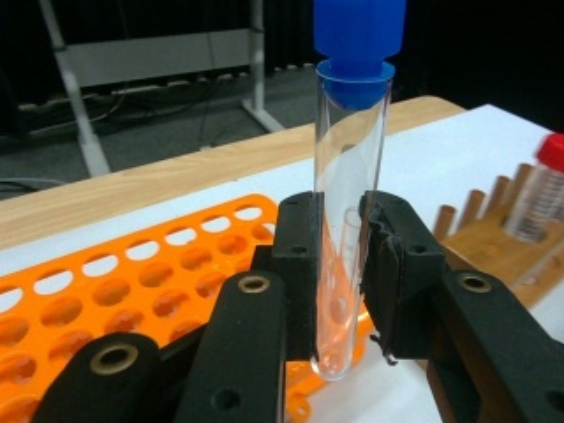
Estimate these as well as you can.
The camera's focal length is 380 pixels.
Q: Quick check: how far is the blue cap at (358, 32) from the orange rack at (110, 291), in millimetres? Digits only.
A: 191
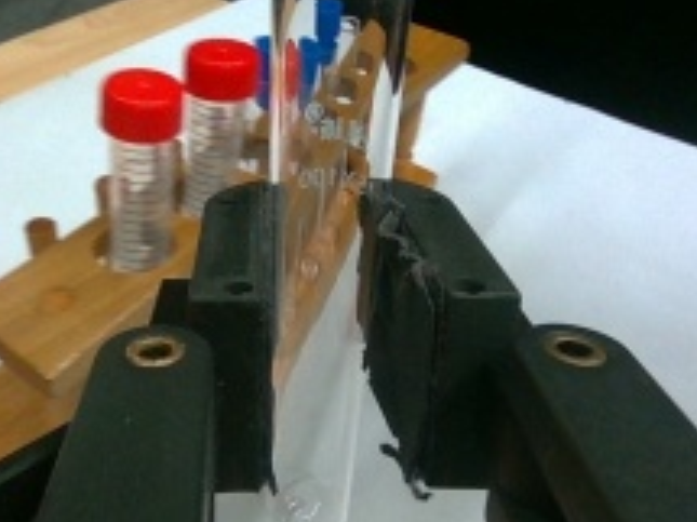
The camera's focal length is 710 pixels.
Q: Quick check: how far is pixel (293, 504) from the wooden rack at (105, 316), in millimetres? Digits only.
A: 82
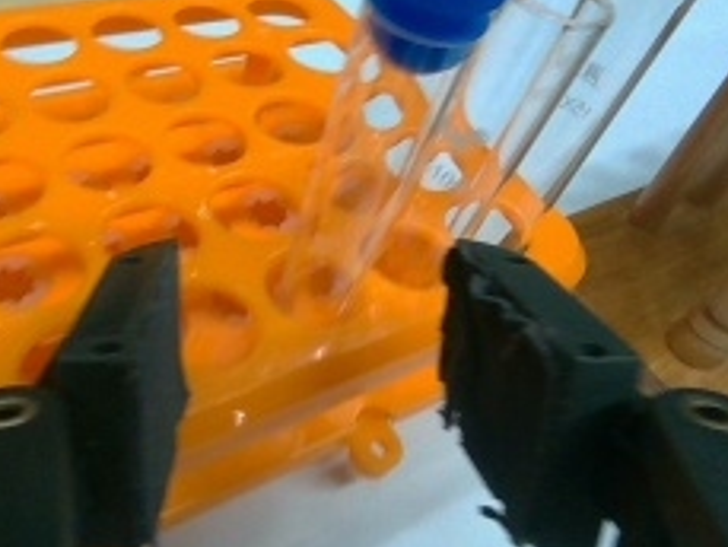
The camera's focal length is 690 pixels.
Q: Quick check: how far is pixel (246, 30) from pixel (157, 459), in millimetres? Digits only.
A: 135
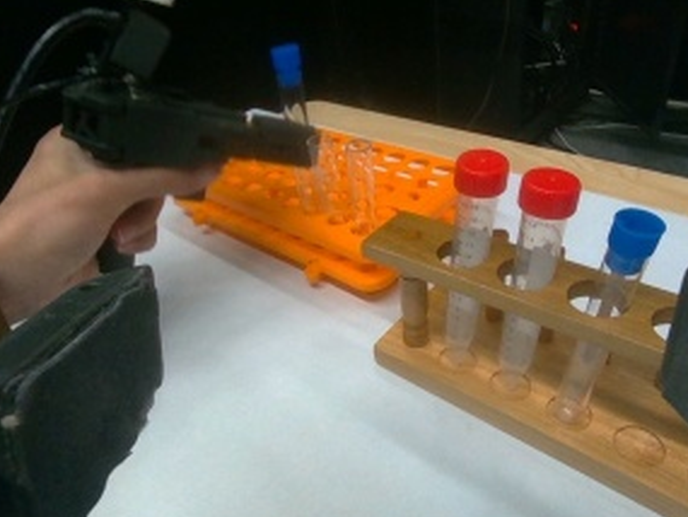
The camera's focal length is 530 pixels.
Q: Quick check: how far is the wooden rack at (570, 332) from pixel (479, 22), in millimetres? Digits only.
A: 1446
